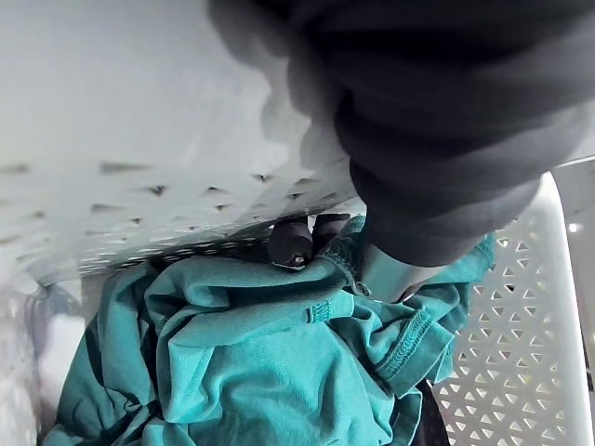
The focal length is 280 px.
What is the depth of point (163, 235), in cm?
10.6
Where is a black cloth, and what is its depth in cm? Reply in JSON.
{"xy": [459, 111], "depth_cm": 4.8}
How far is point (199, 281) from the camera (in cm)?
12.2
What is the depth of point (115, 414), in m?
0.154
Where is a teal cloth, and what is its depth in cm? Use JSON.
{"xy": [211, 352], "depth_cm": 12.9}
